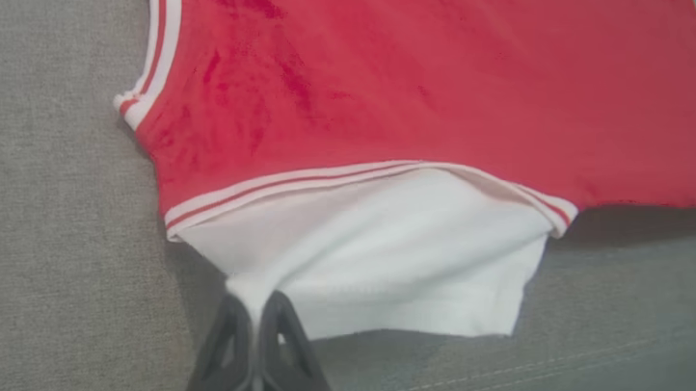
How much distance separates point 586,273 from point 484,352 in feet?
0.262

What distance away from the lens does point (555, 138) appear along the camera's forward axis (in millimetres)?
273

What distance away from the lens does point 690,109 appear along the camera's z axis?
335 mm

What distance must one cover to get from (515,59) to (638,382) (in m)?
0.192

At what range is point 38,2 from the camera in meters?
0.230

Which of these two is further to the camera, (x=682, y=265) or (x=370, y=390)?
(x=682, y=265)

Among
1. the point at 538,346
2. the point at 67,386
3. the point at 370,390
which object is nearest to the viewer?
the point at 67,386

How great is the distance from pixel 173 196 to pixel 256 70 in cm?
8.2

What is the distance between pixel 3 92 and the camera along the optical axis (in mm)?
198

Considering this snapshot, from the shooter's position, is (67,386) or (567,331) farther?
(567,331)

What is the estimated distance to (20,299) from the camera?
0.163m

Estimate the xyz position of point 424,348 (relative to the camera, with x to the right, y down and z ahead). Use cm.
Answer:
(3.5, 6.9, 21.5)

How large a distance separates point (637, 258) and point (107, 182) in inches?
11.05

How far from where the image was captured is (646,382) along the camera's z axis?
0.262 m

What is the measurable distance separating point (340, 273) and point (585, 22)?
0.309 m

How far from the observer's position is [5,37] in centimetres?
21.3

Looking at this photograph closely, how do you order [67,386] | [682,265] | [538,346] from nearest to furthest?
[67,386]
[538,346]
[682,265]

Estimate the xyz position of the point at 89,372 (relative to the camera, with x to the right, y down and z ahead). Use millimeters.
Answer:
(-99, 68, 162)

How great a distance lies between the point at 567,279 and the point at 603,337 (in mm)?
35

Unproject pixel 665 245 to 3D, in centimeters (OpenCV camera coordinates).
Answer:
(18.0, 3.0, 29.8)

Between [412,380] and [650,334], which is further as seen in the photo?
[650,334]

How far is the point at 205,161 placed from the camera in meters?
0.202

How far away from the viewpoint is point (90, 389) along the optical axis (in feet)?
0.526
